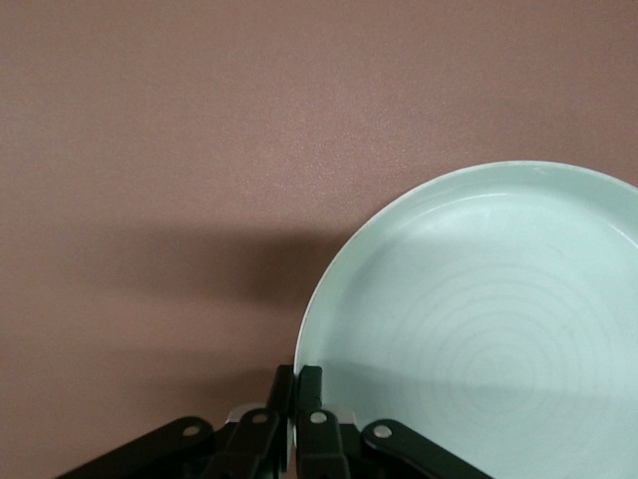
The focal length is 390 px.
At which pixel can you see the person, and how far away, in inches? This photo doesn't show any person.
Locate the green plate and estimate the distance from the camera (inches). (488, 310), 6.5 in
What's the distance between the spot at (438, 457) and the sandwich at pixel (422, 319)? I don't see a sandwich.
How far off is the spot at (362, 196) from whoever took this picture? It's roughly 6.5 in from the lens.
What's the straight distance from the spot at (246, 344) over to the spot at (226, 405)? 1.2 in
